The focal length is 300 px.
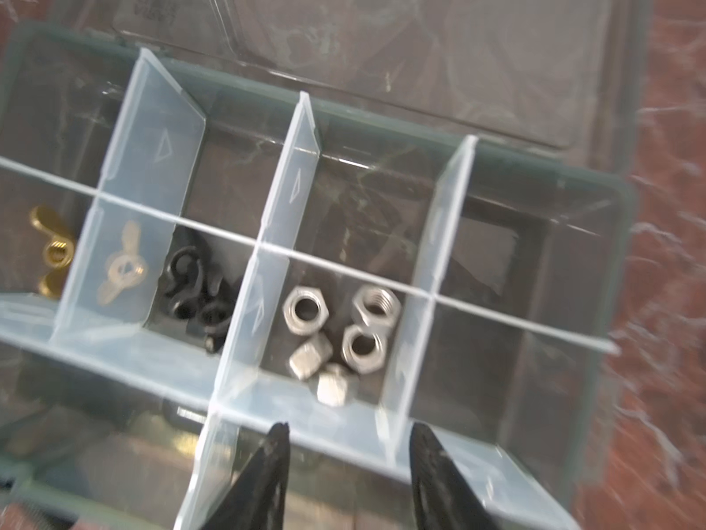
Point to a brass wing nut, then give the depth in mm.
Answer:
(54, 256), 170 mm

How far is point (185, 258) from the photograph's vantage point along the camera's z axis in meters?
0.170

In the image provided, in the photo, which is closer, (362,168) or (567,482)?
(567,482)

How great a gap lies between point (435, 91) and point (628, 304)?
0.527 feet

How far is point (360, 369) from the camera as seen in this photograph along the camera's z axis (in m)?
0.160

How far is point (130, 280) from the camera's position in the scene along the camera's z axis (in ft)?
0.504

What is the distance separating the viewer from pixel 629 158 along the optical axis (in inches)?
7.04

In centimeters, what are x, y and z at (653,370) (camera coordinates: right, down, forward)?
(16.9, 5.6, 17.1)

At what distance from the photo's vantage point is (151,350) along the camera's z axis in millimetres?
149

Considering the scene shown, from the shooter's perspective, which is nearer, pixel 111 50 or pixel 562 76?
pixel 111 50

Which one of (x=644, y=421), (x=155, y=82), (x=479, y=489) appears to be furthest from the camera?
(x=644, y=421)

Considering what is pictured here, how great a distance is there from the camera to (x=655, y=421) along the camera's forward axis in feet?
0.555

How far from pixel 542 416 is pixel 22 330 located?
23.8cm

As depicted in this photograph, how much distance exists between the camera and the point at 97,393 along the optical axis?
0.575 feet

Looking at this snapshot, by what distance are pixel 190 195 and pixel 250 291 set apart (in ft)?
0.310

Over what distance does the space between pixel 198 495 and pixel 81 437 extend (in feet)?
0.293

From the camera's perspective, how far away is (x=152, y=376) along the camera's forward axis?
122 millimetres

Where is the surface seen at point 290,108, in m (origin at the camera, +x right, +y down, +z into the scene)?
(-0.031, -0.070, 0.144)
